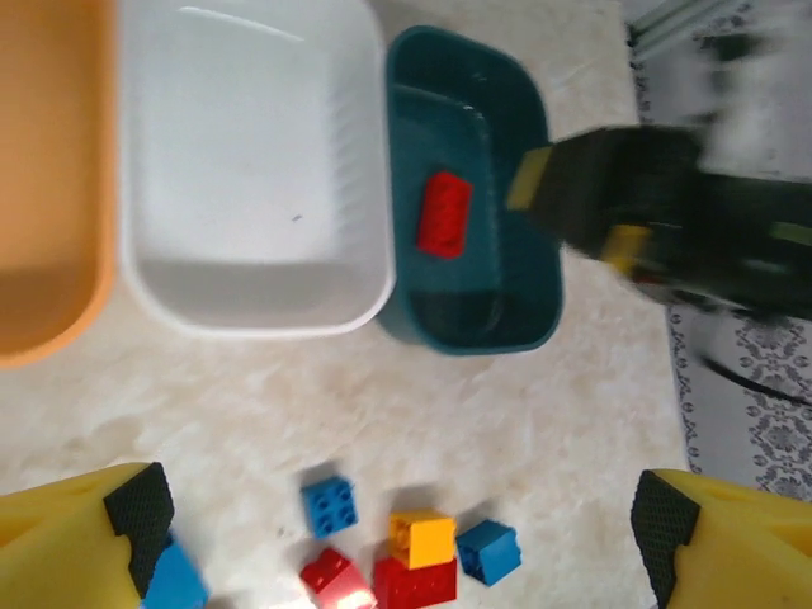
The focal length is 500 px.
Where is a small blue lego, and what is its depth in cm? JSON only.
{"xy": [489, 546], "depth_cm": 39.1}
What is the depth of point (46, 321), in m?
0.278
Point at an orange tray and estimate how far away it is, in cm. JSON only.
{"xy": [57, 43], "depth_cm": 29.7}
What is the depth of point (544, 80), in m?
0.531
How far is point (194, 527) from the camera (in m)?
0.314
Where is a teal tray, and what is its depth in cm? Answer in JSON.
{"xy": [466, 108], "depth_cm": 45.8}
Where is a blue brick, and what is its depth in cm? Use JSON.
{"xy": [327, 500], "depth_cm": 33.6}
